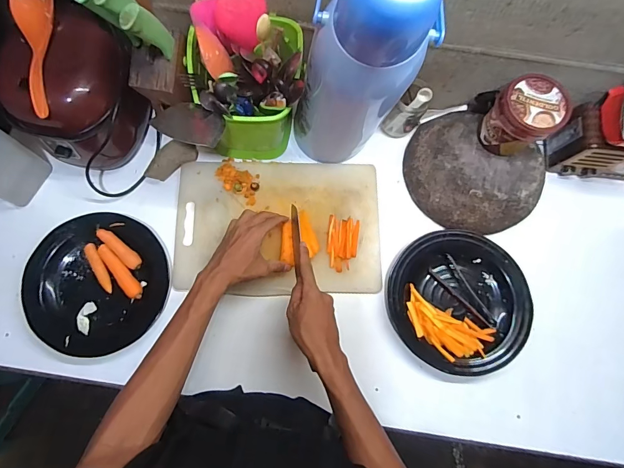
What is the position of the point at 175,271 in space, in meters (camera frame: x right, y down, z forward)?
(-0.233, 0.064, 0.606)

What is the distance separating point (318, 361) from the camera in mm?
483

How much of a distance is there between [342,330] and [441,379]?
0.17 m

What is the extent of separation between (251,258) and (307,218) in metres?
0.14

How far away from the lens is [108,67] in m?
0.51

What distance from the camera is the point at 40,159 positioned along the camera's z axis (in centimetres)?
59.5

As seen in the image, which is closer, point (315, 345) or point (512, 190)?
point (315, 345)

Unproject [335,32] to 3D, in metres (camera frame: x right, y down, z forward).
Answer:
(0.022, -0.204, 0.378)

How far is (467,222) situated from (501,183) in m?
0.08

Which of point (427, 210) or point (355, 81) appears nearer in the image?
point (355, 81)

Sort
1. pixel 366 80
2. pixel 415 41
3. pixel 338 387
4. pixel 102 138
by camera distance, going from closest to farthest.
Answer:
pixel 415 41
pixel 366 80
pixel 338 387
pixel 102 138

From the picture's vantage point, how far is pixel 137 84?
1.587 feet

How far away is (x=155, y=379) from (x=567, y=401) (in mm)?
650

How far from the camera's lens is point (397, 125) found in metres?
0.69

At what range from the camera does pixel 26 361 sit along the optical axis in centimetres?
55.2

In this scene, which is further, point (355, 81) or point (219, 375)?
point (219, 375)

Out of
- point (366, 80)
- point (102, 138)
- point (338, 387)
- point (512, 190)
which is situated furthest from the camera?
point (512, 190)

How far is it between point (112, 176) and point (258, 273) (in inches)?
12.92

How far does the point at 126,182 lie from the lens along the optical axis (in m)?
0.64

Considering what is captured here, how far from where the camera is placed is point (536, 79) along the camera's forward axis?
1.898 ft

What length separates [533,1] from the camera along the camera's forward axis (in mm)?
488

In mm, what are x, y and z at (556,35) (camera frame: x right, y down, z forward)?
(325, -268, 537)
